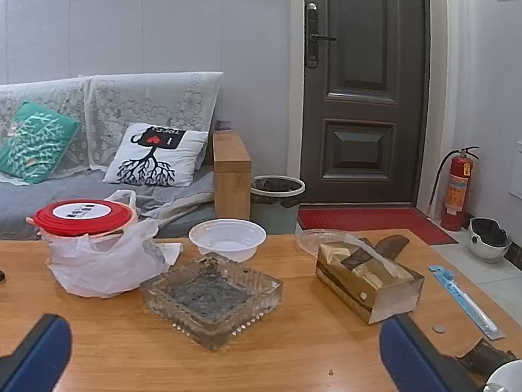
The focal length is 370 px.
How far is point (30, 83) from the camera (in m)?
1.63
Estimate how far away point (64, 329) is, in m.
0.10
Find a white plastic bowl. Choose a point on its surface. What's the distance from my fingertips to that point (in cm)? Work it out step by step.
Where the fingertips would meet: at (226, 305), depth ≈ 13.1 cm
White plastic bowl: at (229, 238), depth ≈ 72.7 cm
Forward = object depth - fingertip depth = 72.7 - 13.1 = 59.6 cm
Right of the fingertips ≈ 0.5 cm
Down from the fingertips ≈ 2.1 cm
Distance = √(forward² + right² + down²) = √(59.6² + 0.5² + 2.1²) = 59.6 cm
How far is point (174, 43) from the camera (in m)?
1.68
